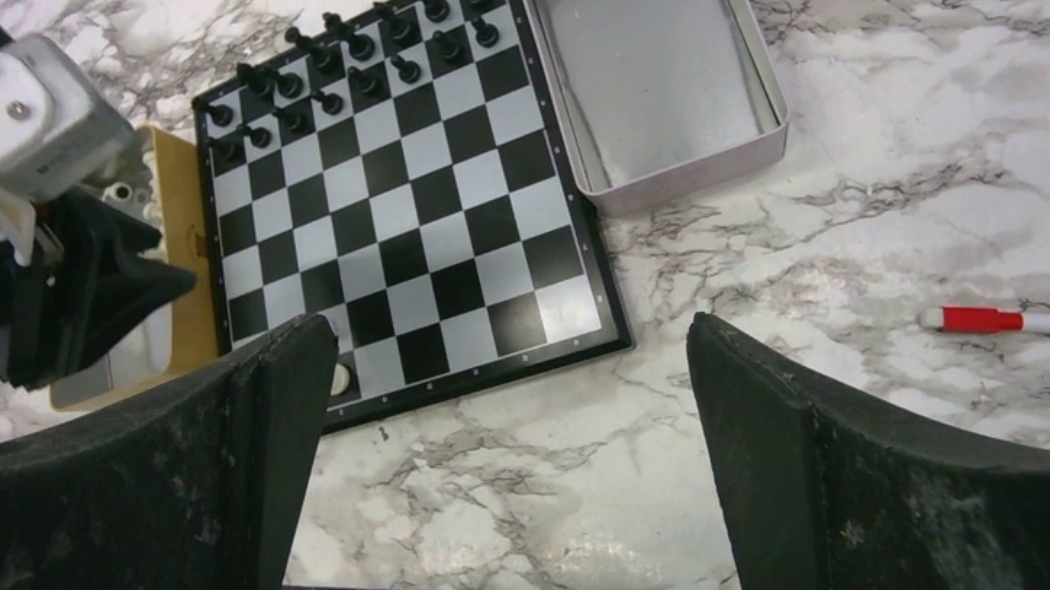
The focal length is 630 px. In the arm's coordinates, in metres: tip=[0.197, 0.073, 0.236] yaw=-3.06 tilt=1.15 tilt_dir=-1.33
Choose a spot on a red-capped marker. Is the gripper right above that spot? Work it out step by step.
Red-capped marker: at (959, 321)
Going straight down, the gripper lands at: (655, 375)
Offset right in the image: about 0.149 m
Offset up in the image: about 0.021 m
Image right, in the arm's axes = (cos(yaw), sin(yaw)) = (cos(-3.06), sin(-3.06)) = (-0.997, -0.082)
Image up, in the arm's axes = (-sin(yaw), cos(yaw)) = (0.082, -0.997)
Move = offset right * image right + offset up * image up = 0.149 * (-0.997, -0.082) + 0.021 * (0.082, -0.997) = (-0.147, -0.033) m
Target = tip + move = (0.197, 0.073) + (-0.147, -0.033) = (0.050, 0.040) m
Distance to move = sqrt((-0.147)^2 + (-0.033)^2) = 0.151 m
Lined up (within 0.02 m)? 0.151 >= 0.02, so no
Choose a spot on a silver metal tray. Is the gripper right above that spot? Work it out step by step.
Silver metal tray: at (664, 89)
Going straight down, the gripper lands at: (655, 375)
Offset right in the image: about 0.017 m
Offset up in the image: about 0.169 m
Image right, in the arm's axes = (cos(yaw), sin(yaw)) = (cos(-3.06), sin(-3.06)) = (-0.997, -0.082)
Image up, in the arm's axes = (-sin(yaw), cos(yaw)) = (0.082, -0.997)
Move = offset right * image right + offset up * image up = 0.017 * (-0.997, -0.082) + 0.169 * (0.082, -0.997) = (-0.003, -0.170) m
Target = tip + move = (0.197, 0.073) + (-0.003, -0.170) = (0.194, -0.097) m
Distance to move = sqrt((-0.003)^2 + (-0.170)^2) = 0.170 m
Lined up (within 0.02 m)? 0.170 >= 0.02, so no
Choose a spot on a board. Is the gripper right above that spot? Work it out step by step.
Board: at (405, 222)
Going straight down, the gripper lands at: (655, 375)
Offset right in the image: about -0.151 m
Offset up in the image: about 0.099 m
Image right, in the arm's axes = (cos(yaw), sin(yaw)) = (cos(-3.06), sin(-3.06)) = (-0.997, -0.082)
Image up, in the arm's axes = (-sin(yaw), cos(yaw)) = (0.082, -0.997)
Move = offset right * image right + offset up * image up = -0.151 * (-0.997, -0.082) + 0.099 * (0.082, -0.997) = (0.159, -0.086) m
Target = tip + move = (0.197, 0.073) + (0.159, -0.086) = (0.356, -0.013) m
Distance to move = sqrt(0.159^2 + (-0.086)^2) = 0.181 m
Lined up (within 0.02 m)? 0.181 >= 0.02, so no
